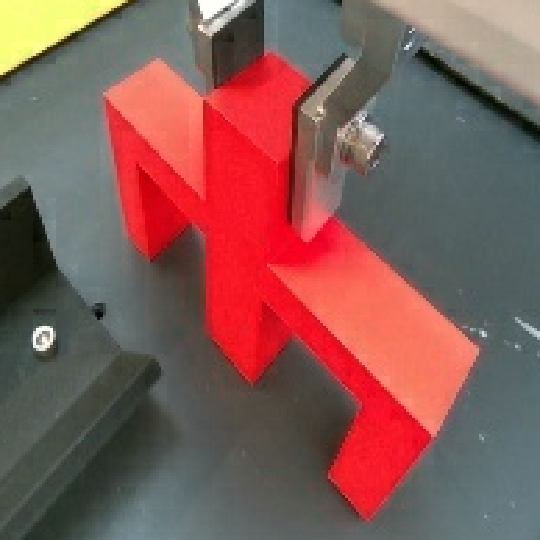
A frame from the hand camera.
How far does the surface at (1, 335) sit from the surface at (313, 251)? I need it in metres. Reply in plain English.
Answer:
The actual distance between the surface at (313, 251) and the surface at (1, 335) is close to 0.141 metres.
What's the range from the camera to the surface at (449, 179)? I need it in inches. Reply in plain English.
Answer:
From the viewpoint of this photo, the surface at (449, 179) is 11.0 inches away.
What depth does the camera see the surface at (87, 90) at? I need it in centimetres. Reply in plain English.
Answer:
In this image, the depth of the surface at (87, 90) is roughly 27.6 centimetres.
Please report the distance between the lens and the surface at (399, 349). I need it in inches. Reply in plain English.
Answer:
In camera coordinates, the surface at (399, 349) has a depth of 5.5 inches.
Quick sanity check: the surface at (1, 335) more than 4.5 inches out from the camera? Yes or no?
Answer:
Yes
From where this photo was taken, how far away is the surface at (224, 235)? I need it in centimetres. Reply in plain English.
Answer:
Relative to the camera, the surface at (224, 235) sits at a depth of 15.8 centimetres.
